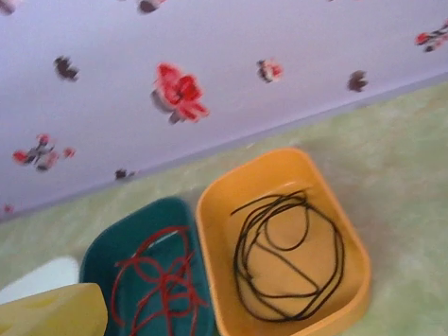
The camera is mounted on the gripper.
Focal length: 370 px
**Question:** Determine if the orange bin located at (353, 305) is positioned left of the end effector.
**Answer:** Nope.

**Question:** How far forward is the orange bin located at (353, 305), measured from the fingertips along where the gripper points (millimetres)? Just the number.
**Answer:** 173

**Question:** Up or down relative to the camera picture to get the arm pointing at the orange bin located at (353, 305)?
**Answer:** down

